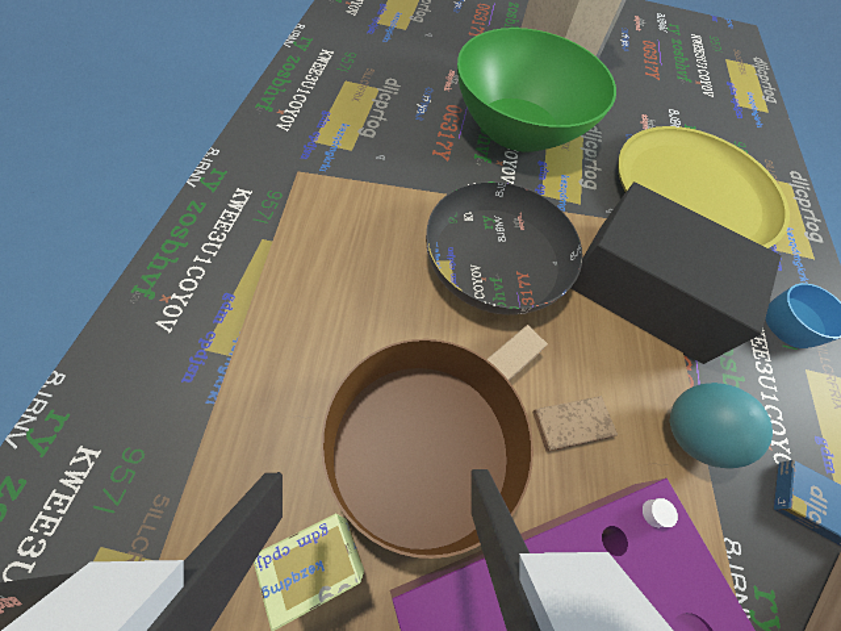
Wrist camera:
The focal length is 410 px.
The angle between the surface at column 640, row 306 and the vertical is 0°.
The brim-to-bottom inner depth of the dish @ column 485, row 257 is 2.5 centimeters.
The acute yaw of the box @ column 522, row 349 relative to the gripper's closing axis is 40°.
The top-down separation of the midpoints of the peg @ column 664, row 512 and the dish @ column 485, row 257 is 21.4 centimeters.
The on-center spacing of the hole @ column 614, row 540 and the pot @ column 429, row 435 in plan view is 12.0 centimeters.
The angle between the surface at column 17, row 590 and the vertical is 0°.
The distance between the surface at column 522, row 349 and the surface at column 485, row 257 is 9.5 centimeters.
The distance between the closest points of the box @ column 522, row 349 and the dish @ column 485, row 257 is 0.9 centimeters.
